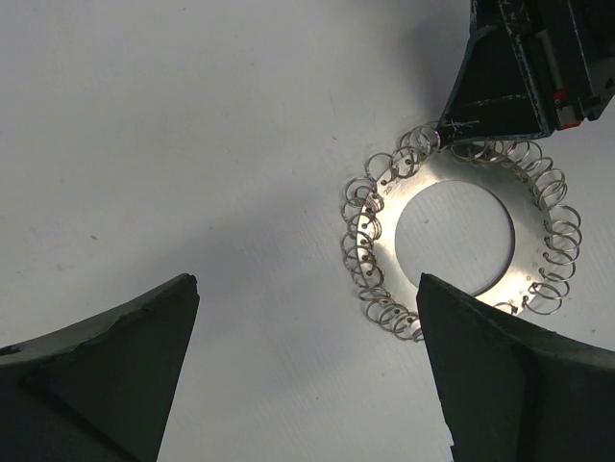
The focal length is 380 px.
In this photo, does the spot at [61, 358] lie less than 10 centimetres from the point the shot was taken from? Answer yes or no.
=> yes
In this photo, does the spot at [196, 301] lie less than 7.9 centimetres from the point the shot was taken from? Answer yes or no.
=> no
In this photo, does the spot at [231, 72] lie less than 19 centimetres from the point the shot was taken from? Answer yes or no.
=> no
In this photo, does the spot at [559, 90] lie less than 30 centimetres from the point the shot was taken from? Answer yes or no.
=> yes
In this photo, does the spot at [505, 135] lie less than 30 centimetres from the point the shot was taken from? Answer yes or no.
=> yes
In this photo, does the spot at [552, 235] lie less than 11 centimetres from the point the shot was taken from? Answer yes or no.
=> no
